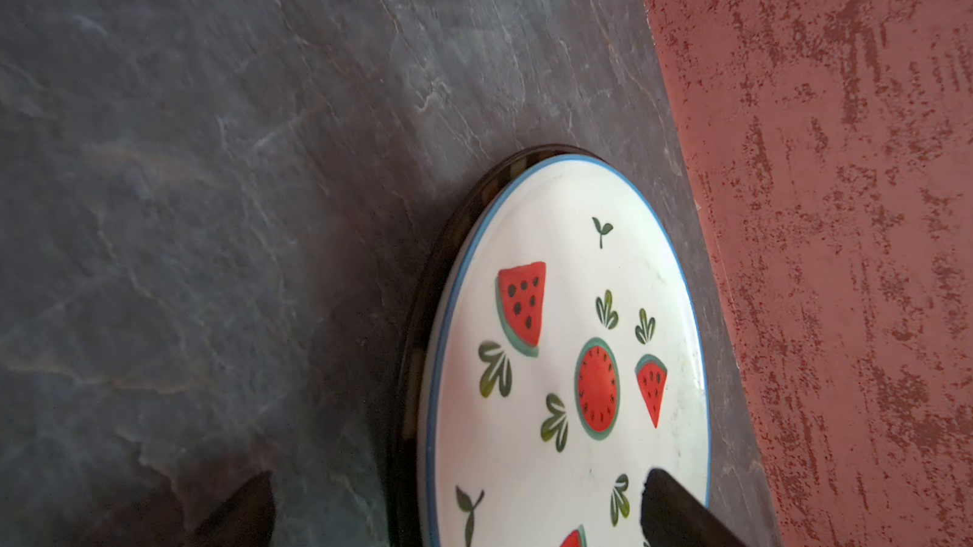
Operator: Is the dark-rimmed plate at column 416, row 341 hovering to the left of the claw? Return a boolean.
Robot: True
Operator: In this wrist-camera shot, is the dark-rimmed plate at column 416, row 341 to the right or the left of the white watermelon plate at column 568, row 391?
Robot: Left.
Operator: Is the dark-rimmed plate at column 416, row 341 a place that the white watermelon plate at column 568, row 391 reaches by moving closer to the camera or farther from the camera?
Robot: Closer.
